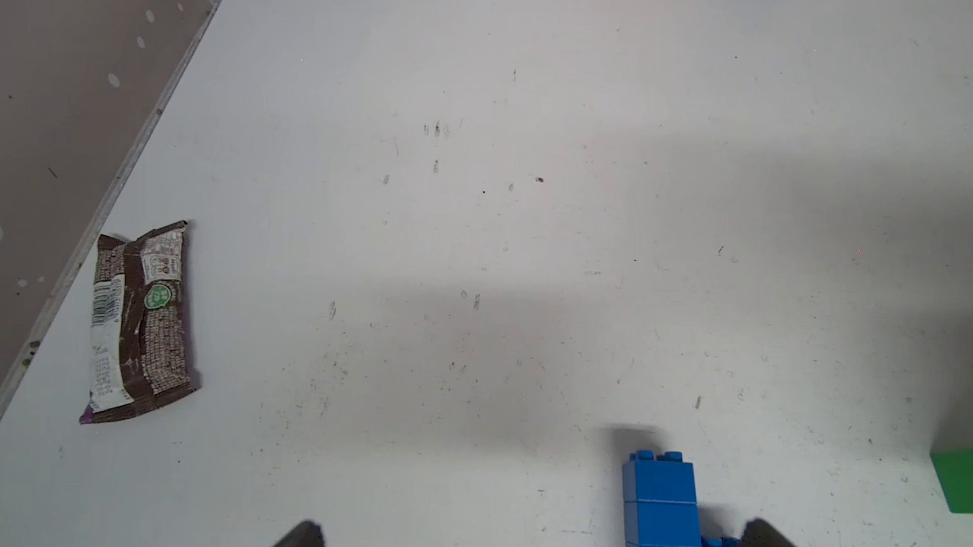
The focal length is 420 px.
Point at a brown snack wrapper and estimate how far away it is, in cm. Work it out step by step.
Location: (137, 321)
Edge pixels: (129, 242), (138, 415)
Span in pixels = √((138 - 129)² + (415 - 242)²) = 173 px
Real span ≈ 11.2 cm
Distance from the camera = focal length × real span / span in pixels = 420 × 11.2 / 173 = 27.2 cm
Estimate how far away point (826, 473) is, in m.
0.255
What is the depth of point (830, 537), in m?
0.241
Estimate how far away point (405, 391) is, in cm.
26.9
